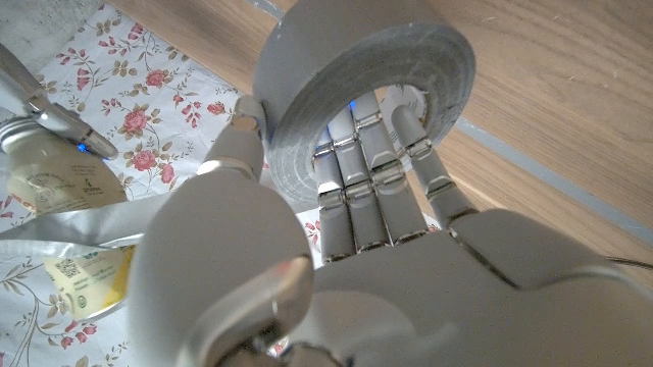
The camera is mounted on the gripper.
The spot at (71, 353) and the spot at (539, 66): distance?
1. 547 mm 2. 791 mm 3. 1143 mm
2
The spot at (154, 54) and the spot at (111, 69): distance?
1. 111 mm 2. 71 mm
1
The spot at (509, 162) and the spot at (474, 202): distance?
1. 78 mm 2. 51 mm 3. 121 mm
3
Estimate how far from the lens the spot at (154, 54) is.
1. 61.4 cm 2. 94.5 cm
1
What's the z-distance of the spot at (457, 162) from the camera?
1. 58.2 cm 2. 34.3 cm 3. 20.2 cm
2
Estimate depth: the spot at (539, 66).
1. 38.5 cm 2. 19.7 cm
2
